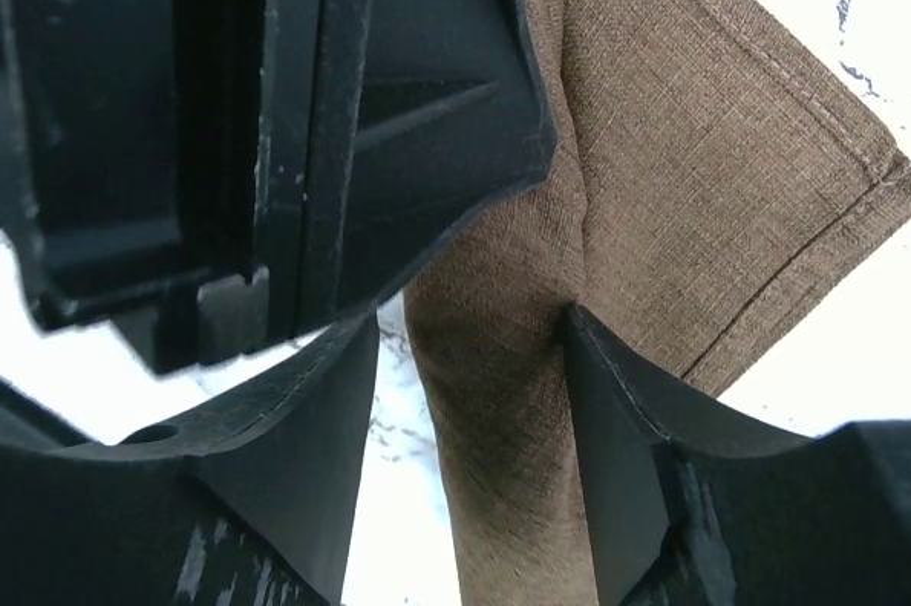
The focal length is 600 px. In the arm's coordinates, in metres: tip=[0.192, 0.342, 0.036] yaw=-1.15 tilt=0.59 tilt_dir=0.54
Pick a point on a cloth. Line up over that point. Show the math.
Cloth: at (723, 181)
Spot straight below the gripper: (469, 321)
Error right in the image: about 0.065 m
Error up in the image: about 0.032 m
Image right, in the arm's axes = (cos(yaw), sin(yaw)) = (cos(-1.15), sin(-1.15)) = (0.408, -0.913)
Image up, in the arm's axes = (-sin(yaw), cos(yaw)) = (0.913, 0.408)
Move = error right * image right + error up * image up = 0.065 * (0.408, -0.913) + 0.032 * (0.913, 0.408) = (0.056, -0.046) m
Goal = tip + move = (0.192, 0.342) + (0.056, -0.046) = (0.248, 0.296) m
Distance to move = sqrt(0.056^2 + (-0.046)^2) = 0.072 m
Lined up to begin with (within 0.02 m)? 0.072 >= 0.02, so no
